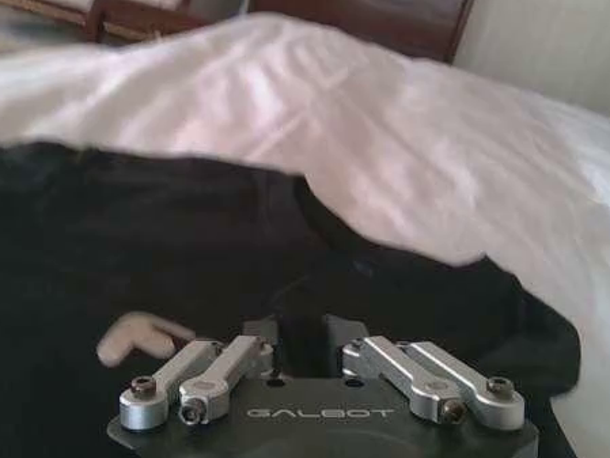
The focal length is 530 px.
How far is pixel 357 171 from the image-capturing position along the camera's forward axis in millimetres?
554

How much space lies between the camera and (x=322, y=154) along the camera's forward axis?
1.857ft

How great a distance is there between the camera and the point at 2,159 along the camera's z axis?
1.264ft

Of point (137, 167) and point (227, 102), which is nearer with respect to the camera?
point (137, 167)

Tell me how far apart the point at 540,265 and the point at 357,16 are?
2.60 m

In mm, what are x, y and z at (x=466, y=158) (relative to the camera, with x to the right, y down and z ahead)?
(200, -88, 668)

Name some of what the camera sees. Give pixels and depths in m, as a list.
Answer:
- black shirt (12, 290): 0.276 m

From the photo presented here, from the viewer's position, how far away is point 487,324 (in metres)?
0.36

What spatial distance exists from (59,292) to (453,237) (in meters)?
0.32

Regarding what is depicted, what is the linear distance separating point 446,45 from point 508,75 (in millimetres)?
633

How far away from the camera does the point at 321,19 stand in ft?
9.29

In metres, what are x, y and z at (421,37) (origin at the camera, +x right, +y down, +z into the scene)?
(0.603, -0.993, 2.748)

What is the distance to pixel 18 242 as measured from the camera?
0.30 m

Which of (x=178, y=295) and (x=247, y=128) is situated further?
(x=247, y=128)

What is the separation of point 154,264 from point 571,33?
10.818 ft

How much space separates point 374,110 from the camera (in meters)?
0.78

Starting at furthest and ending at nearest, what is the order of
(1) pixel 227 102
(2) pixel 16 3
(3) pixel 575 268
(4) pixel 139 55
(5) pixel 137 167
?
(2) pixel 16 3 → (4) pixel 139 55 → (1) pixel 227 102 → (3) pixel 575 268 → (5) pixel 137 167

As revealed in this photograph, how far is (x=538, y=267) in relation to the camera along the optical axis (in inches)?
18.10
